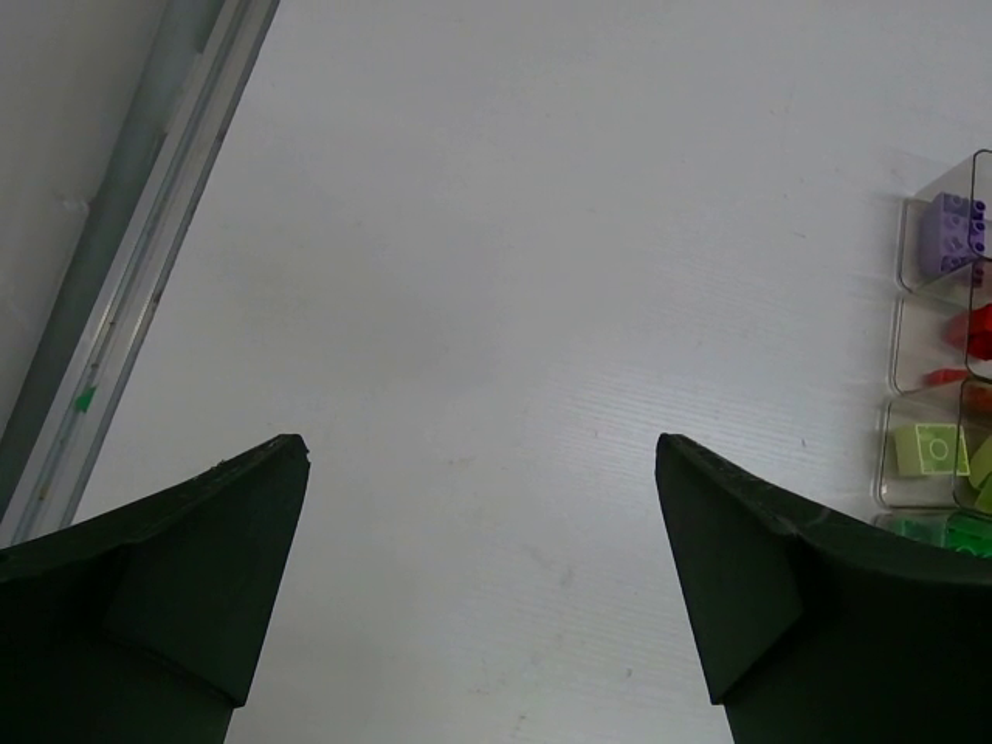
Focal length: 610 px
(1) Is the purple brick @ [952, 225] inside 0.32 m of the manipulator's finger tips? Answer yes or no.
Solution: No
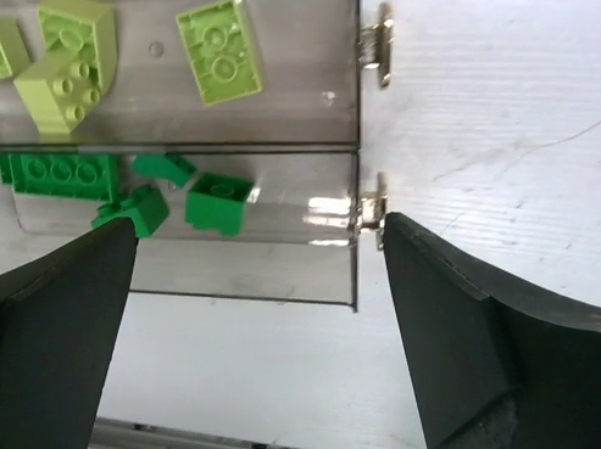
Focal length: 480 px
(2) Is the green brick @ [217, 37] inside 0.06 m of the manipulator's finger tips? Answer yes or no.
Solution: No
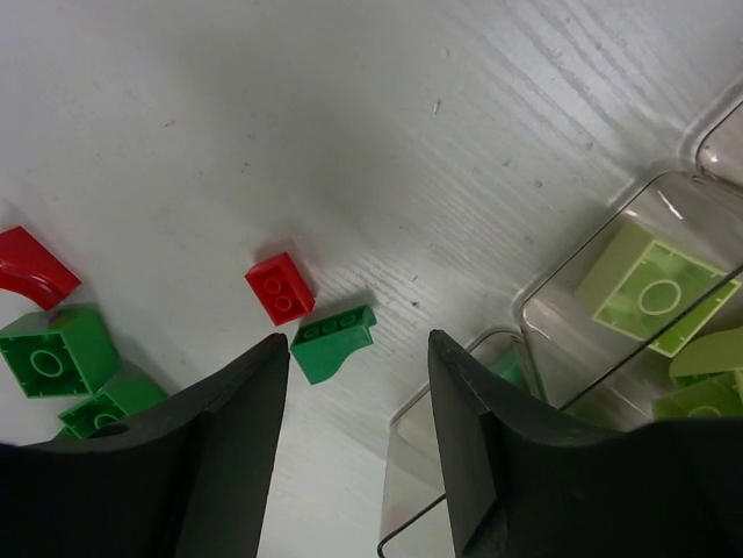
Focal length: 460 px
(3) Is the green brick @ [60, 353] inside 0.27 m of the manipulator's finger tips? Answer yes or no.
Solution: Yes
